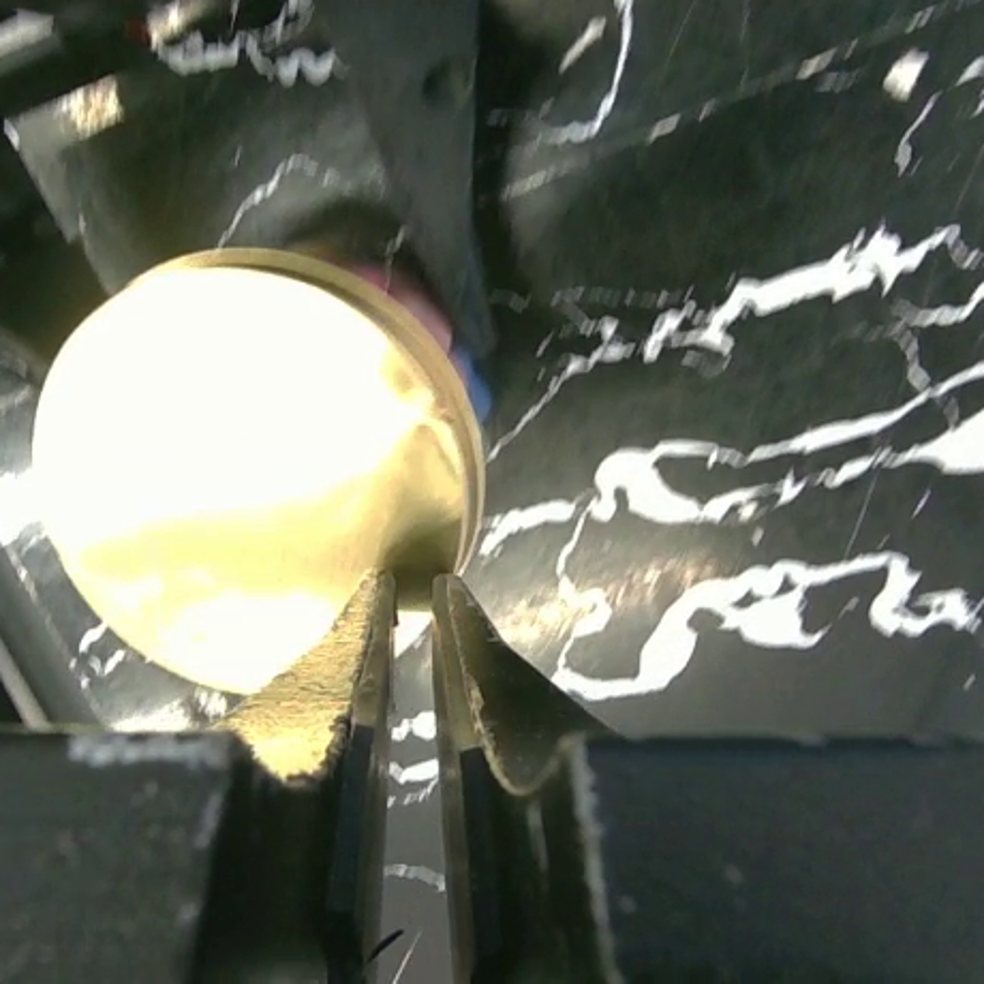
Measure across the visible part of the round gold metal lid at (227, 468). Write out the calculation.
Real size ≈ 8.3 cm
Edges: (59, 553), (447, 359)
Size in pixels = √((447 − 59)² + (553 − 359)²) = 434 px
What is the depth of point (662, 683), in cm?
22.1
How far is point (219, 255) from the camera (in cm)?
14.2
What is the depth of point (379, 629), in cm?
12.0
